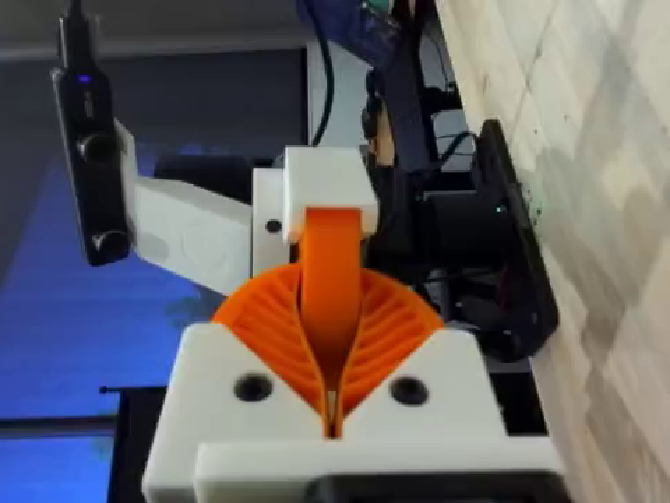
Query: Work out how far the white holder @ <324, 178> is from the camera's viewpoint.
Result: 0.20 m.
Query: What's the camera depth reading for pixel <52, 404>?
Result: 1.66 m.
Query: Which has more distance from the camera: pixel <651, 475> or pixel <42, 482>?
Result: Pixel <42, 482>.
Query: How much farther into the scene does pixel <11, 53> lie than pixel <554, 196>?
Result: 1.90 m.
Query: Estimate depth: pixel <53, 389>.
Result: 1.68 m.
